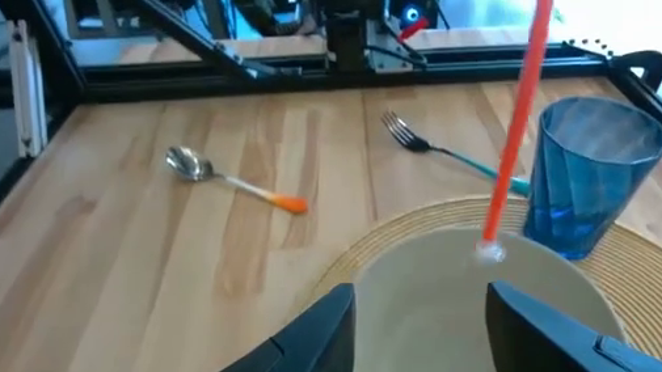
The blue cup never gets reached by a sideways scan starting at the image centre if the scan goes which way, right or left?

left

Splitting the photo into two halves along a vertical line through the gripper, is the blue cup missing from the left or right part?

left

